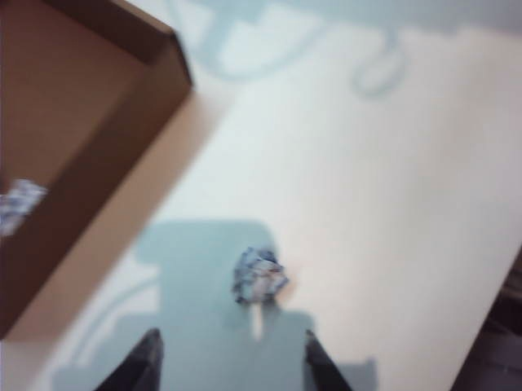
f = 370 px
### Could you estimate how far the loose ball is from the camera in centimetres? Tell me briefly.
Close to 21.3 cm.

### How far does the loose ball sit to either side of the jaws in centimetres? Answer in a sentence.
My estimate is 0.4 cm to the right.

